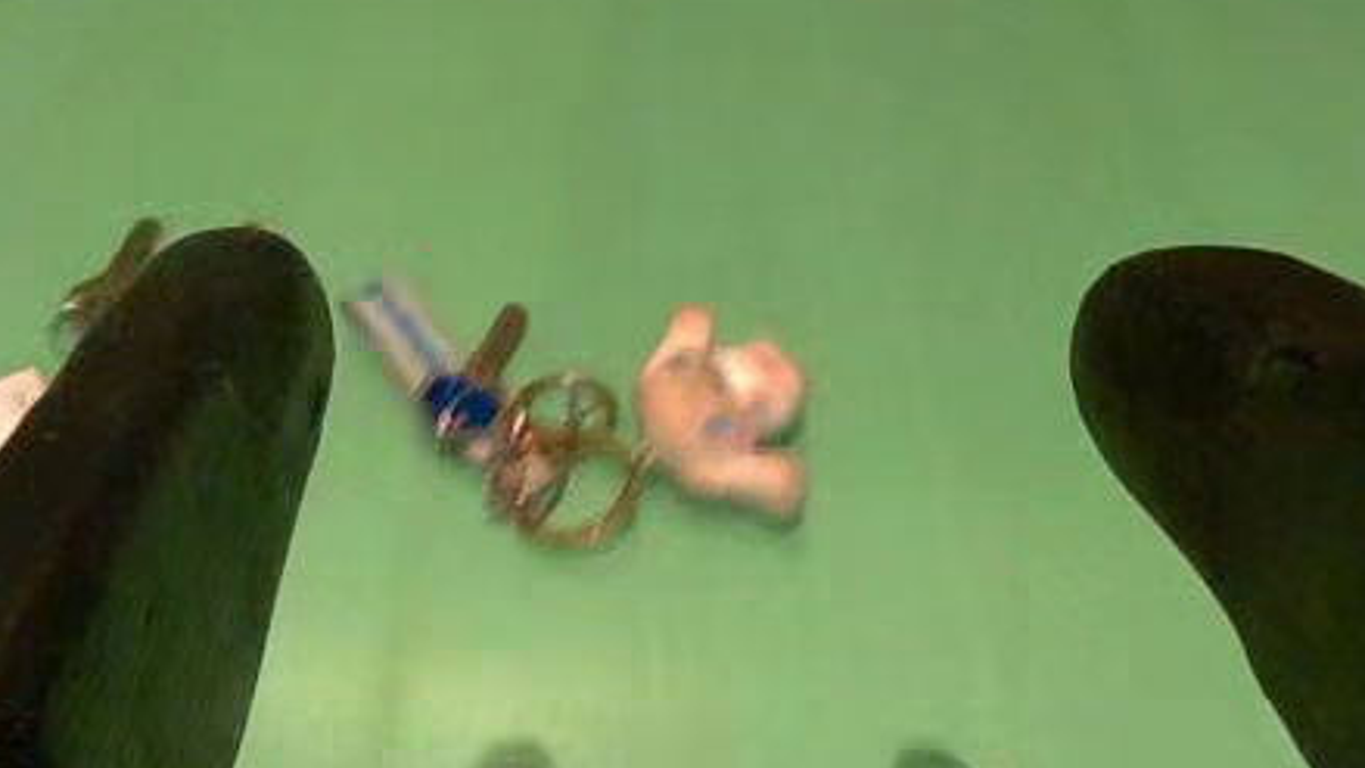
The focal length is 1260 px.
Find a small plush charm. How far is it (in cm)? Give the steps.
Position in the image: (716, 405)
Endpoints: (695, 493), (772, 344)
Apparent span = √((772 - 695)² + (493 - 344)²) = 168 px
Physical span ≈ 3.7 cm
Distance from the camera = focal length · physical span / apparent span = 1260 · 3.7 / 168 = 27.8 cm
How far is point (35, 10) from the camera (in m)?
0.410
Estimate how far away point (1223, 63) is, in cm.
39.8
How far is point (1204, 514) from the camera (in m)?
0.088
